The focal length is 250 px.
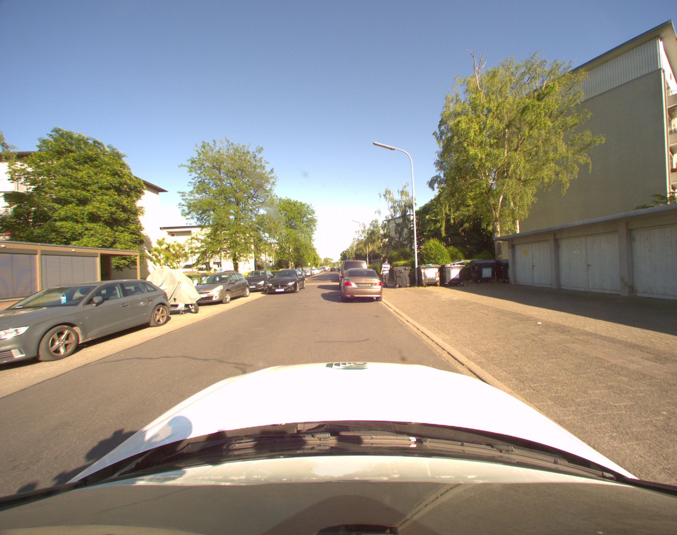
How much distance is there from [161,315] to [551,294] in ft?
45.5

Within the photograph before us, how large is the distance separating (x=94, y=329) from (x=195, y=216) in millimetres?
26855

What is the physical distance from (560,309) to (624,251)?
4.31 m

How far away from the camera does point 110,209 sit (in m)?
21.1

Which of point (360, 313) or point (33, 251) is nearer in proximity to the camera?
point (360, 313)

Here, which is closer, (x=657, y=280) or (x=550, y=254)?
(x=657, y=280)

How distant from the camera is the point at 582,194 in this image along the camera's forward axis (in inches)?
813

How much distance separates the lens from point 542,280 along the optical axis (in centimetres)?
1252

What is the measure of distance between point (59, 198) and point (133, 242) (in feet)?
28.8

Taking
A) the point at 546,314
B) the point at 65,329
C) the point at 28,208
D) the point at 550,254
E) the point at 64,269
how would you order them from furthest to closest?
the point at 28,208 > the point at 64,269 > the point at 550,254 > the point at 546,314 > the point at 65,329

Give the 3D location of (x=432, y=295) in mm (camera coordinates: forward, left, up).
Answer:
(11538, -4089, -1304)

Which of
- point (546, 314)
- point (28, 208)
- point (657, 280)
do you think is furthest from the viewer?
point (28, 208)

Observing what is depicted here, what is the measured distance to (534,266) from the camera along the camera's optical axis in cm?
1298

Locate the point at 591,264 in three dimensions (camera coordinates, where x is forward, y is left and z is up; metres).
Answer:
(10.05, -9.86, 0.07)

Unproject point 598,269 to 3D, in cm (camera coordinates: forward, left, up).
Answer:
(980, -988, -14)

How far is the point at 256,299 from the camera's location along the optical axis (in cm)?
1315

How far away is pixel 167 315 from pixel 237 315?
1.99 m

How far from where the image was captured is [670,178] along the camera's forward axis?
56.9 ft

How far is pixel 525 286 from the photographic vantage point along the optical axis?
1280 cm

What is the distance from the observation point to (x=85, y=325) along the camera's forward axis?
525 centimetres

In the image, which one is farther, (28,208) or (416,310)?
(28,208)

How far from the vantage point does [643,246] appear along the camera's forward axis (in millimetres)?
8320

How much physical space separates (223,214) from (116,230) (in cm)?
909
